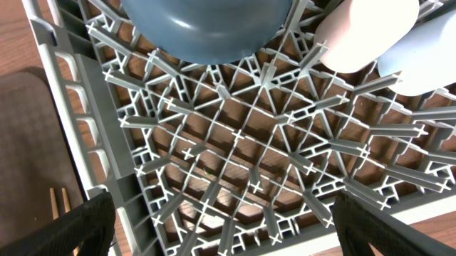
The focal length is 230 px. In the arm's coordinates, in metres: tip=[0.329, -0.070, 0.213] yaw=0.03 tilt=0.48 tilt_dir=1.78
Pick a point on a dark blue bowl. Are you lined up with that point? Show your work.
Dark blue bowl: at (209, 31)
Going straight down, the gripper lands at: (241, 159)
Offset right in the image: about -0.028 m
Offset up in the image: about 0.133 m
Image right, in the arm's axes = (cos(yaw), sin(yaw)) = (cos(0.03), sin(0.03)) = (1.000, 0.030)
Image up, in the arm's axes = (-sin(yaw), cos(yaw)) = (-0.030, 1.000)
Move = offset right * image right + offset up * image up = -0.028 * (1.000, 0.030) + 0.133 * (-0.030, 1.000) = (-0.032, 0.132) m
Target = tip + move = (0.329, -0.070) + (-0.032, 0.132) = (0.297, 0.062) m
Distance to move = sqrt((-0.032)^2 + 0.132^2) = 0.136 m
Lined up (within 0.02 m)? 0.136 >= 0.02, so no
